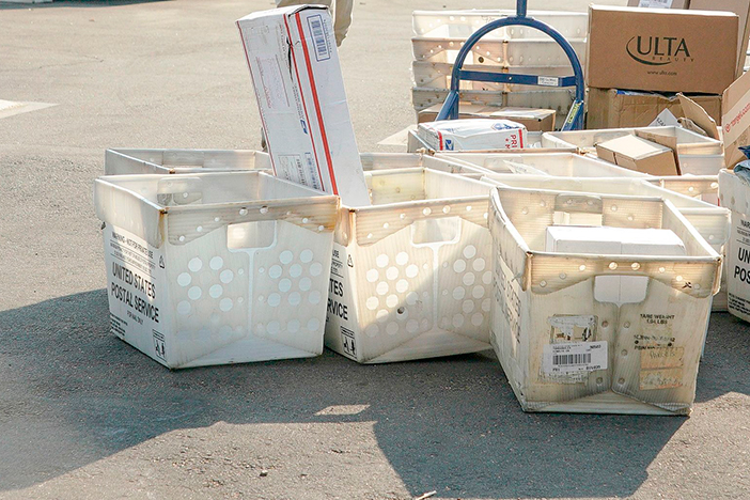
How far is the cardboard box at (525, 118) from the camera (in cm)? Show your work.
Edges: (486, 115), (556, 116)
Real size ≈ 25.3 cm
Apparent size = √((556 - 486)² + (116 - 115)²) = 70 px
Focal length ≈ 1500 px
Depth = focal length × real size / apparent size = 1500 × 25.3 / 70 = 542.1 cm
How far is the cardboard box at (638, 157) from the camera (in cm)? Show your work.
Edges: (597, 145), (679, 173)
Real size ≈ 26.8 cm
Apparent size = √((679 - 597)² + (173 - 145)²) = 87 px
Depth = focal length × real size / apparent size = 1500 × 26.8 / 87 = 462.1 cm
